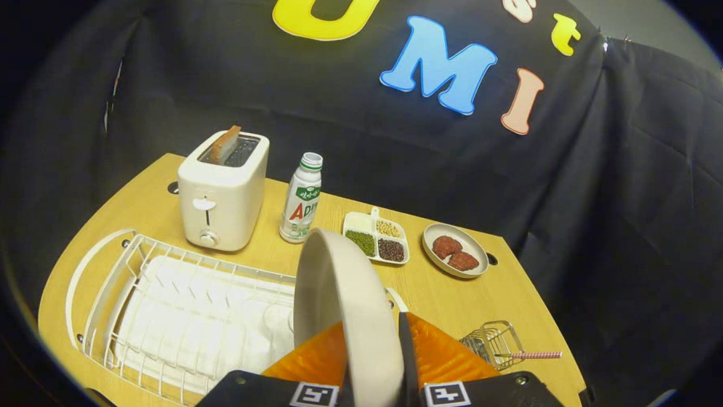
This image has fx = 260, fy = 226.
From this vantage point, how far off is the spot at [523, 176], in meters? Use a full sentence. The spot at [523, 176] appears at a camera distance of 0.983 m.
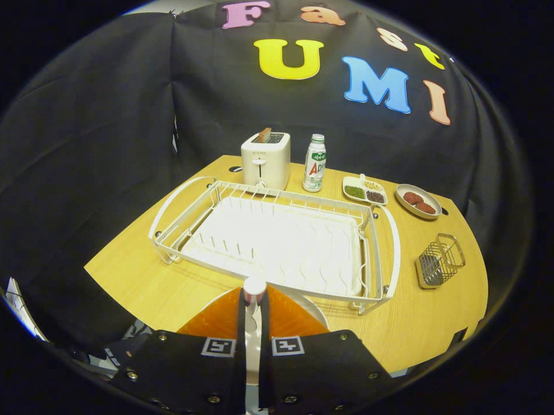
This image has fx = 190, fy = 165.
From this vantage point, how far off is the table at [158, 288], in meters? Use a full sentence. The table at [158, 288] appears at a camera distance of 0.258 m.
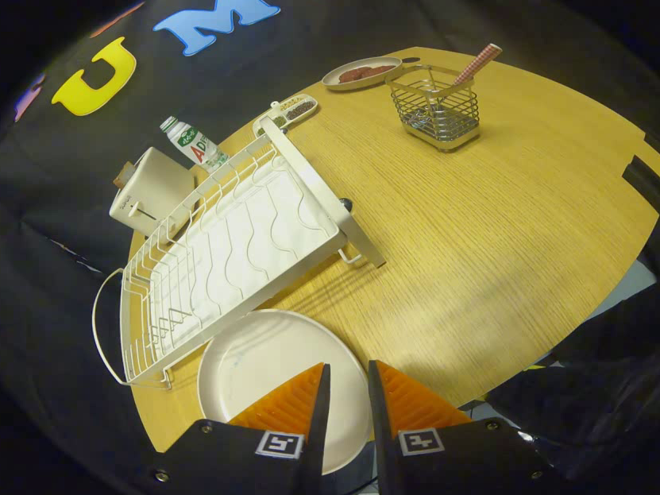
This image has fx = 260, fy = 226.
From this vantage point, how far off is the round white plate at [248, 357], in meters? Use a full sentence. The round white plate at [248, 357] appears at a camera distance of 0.228 m.
